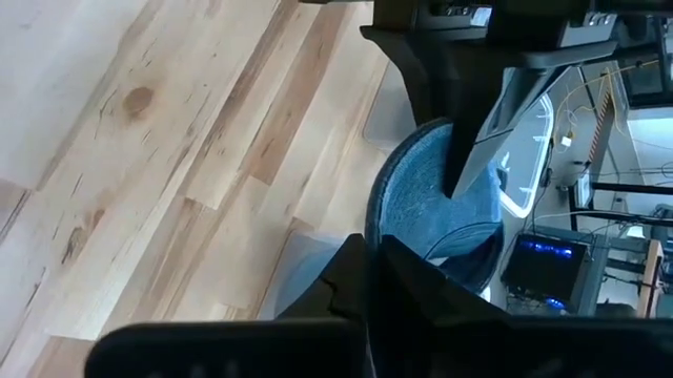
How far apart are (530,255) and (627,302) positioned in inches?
36.65

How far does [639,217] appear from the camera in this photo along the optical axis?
2942 millimetres

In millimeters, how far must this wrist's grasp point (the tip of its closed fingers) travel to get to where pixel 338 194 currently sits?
346

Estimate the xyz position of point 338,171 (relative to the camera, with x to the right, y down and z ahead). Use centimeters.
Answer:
(-0.7, -2.3, 45.0)

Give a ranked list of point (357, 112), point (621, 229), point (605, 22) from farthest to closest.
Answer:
point (621, 229) → point (357, 112) → point (605, 22)

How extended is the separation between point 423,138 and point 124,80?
0.280 m

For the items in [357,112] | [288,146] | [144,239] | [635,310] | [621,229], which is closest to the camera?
[144,239]

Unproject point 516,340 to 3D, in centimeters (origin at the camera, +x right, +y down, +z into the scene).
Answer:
(1.8, 1.6, 3.5)

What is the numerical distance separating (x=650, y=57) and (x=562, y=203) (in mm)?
1437

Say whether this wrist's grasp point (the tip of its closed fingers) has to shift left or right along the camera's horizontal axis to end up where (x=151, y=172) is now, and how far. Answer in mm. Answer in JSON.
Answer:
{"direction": "left", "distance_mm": 185}

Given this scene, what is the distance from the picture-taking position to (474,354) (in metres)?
0.043

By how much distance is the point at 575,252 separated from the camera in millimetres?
2581

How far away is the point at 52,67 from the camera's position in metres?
0.256

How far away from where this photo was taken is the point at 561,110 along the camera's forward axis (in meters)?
3.143

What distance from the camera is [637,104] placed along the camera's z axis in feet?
14.478

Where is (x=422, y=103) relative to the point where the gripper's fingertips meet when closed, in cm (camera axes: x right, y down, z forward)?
(2.3, -5.5, 3.7)

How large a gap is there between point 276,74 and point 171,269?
0.760ft

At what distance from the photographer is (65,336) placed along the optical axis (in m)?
0.279

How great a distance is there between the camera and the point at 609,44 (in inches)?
4.56

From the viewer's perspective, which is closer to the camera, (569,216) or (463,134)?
(463,134)

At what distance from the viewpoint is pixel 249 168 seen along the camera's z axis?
36.9 centimetres

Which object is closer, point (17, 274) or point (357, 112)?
point (17, 274)

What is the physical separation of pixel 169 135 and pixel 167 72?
57 mm

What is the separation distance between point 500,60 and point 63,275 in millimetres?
343

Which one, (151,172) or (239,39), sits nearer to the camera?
(151,172)

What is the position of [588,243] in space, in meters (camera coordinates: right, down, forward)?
(1.943, 0.433, 2.665)

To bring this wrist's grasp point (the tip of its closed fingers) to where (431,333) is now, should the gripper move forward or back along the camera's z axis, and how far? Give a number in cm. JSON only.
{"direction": "back", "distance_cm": 5.3}
